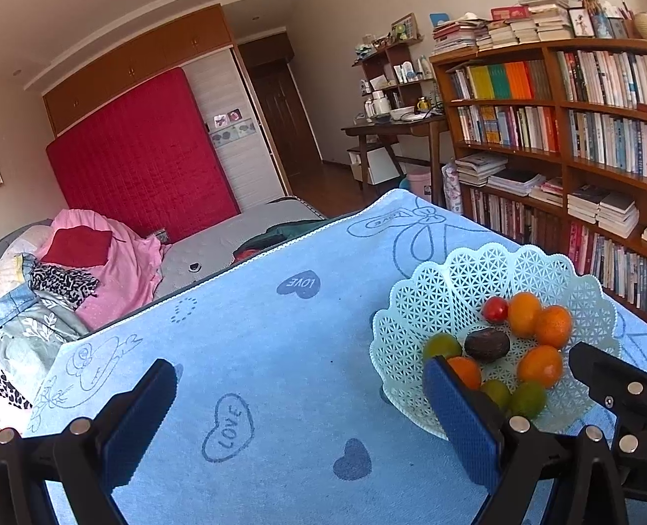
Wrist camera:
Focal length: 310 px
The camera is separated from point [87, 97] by 2.34 m.
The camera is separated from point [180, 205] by 2.85 m.
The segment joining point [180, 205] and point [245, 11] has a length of 2.81 m.
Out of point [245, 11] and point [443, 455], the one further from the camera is point [245, 11].
